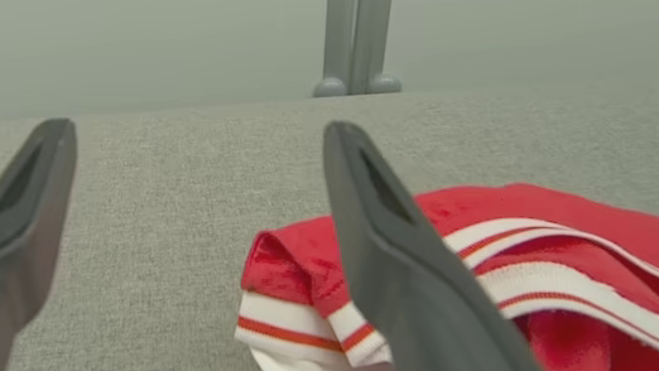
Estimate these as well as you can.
Distance of the spot at pixel <355, 10> from the lens?
[A] 11cm [B] 73cm [C] 20cm [D] 38cm

B

Which is at less depth: the spot at pixel <625, 87> or the spot at pixel <92, 250>?
[A] the spot at pixel <92, 250> [B] the spot at pixel <625, 87>

A

How far from the camera would you say the spot at pixel <131, 73> is?
[A] 70cm [B] 40cm [C] 123cm [D] 215cm

A

